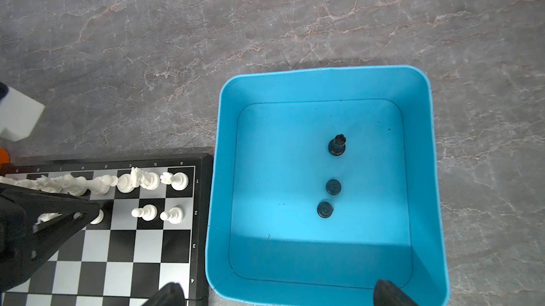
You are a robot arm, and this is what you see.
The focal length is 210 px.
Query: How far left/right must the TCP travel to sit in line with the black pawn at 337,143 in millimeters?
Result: 60 right
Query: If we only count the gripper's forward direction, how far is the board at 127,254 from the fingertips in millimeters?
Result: 102
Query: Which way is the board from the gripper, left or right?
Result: left
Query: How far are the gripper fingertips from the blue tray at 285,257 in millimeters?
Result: 126
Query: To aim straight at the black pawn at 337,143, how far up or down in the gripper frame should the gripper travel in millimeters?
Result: 20 up
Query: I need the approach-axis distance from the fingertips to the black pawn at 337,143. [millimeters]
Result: 129
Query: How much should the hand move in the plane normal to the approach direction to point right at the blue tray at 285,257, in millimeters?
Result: 10 right / 83 down
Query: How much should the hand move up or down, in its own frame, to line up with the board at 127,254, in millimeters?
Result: 87 down
